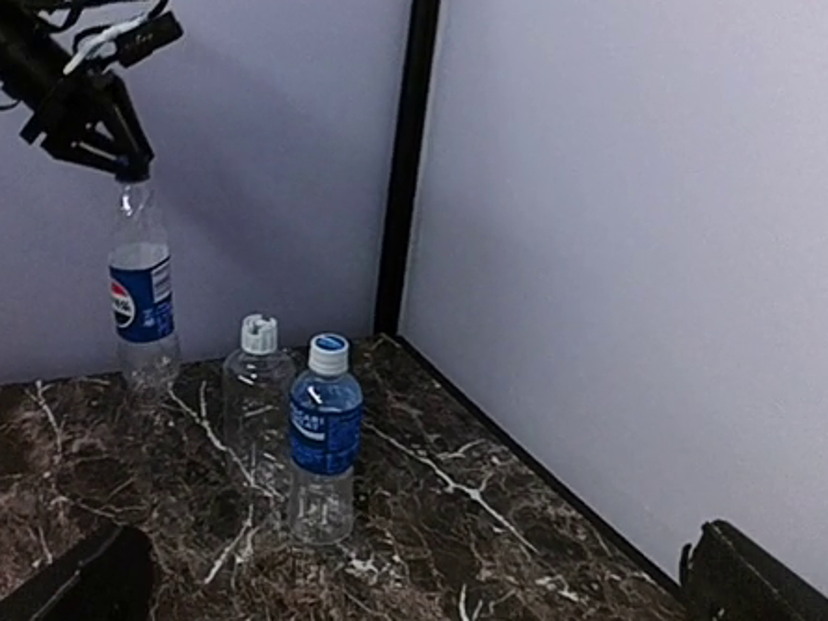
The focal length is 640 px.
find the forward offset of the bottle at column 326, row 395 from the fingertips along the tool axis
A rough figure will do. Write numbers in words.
three hundred thirty-eight millimetres
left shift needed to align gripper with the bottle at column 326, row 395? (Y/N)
Y
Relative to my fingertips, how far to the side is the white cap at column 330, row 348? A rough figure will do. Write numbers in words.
left by seventy-one millimetres
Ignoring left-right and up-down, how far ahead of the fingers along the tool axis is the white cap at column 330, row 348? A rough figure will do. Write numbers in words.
three hundred fifty-one millimetres
